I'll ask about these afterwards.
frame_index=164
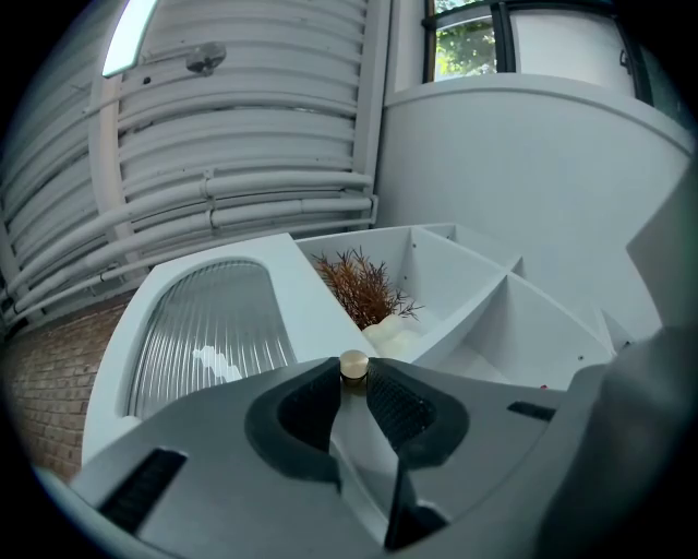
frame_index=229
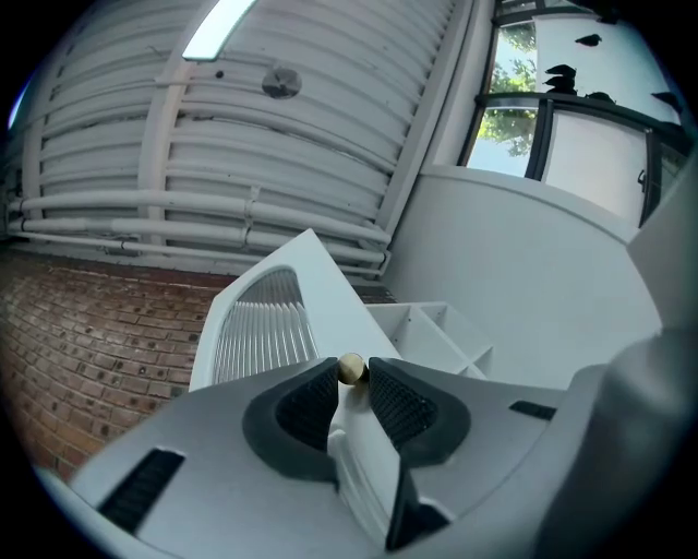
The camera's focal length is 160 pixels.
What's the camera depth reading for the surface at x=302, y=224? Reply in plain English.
The surface at x=302, y=224 is at a depth of 35.7 inches.
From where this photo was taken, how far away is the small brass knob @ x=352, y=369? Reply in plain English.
Measured from the camera, the small brass knob @ x=352, y=369 is 4.1 inches away.
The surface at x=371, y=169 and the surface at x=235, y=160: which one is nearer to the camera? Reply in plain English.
Between the surface at x=371, y=169 and the surface at x=235, y=160, the lens is nearest to the surface at x=235, y=160.
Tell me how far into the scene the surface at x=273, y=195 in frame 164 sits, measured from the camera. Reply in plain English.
The distance between the camera and the surface at x=273, y=195 in frame 164 comes out to 37.9 inches.
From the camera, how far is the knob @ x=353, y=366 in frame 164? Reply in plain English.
From where the picture was taken, the knob @ x=353, y=366 in frame 164 is about 4.0 inches away.
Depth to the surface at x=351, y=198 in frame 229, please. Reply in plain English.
The distance between the camera and the surface at x=351, y=198 in frame 229 comes out to 53.0 inches.
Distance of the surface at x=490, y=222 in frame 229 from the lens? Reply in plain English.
The camera sees the surface at x=490, y=222 in frame 229 at a depth of 29.0 inches.
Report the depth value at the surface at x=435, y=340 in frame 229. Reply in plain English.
The camera depth at the surface at x=435, y=340 in frame 229 is 21.5 inches.
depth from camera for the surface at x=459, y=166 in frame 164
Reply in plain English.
The camera depth at the surface at x=459, y=166 in frame 164 is 25.9 inches.
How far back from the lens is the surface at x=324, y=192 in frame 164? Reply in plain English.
Relative to the camera, the surface at x=324, y=192 in frame 164 sits at a depth of 48.6 inches.
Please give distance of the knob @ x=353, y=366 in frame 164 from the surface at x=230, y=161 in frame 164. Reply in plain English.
The straight-line distance between the knob @ x=353, y=366 in frame 164 and the surface at x=230, y=161 in frame 164 is 53.1 inches.
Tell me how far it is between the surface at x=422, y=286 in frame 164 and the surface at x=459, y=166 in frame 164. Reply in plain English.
The distance from the surface at x=422, y=286 in frame 164 to the surface at x=459, y=166 in frame 164 is 26.7 inches.
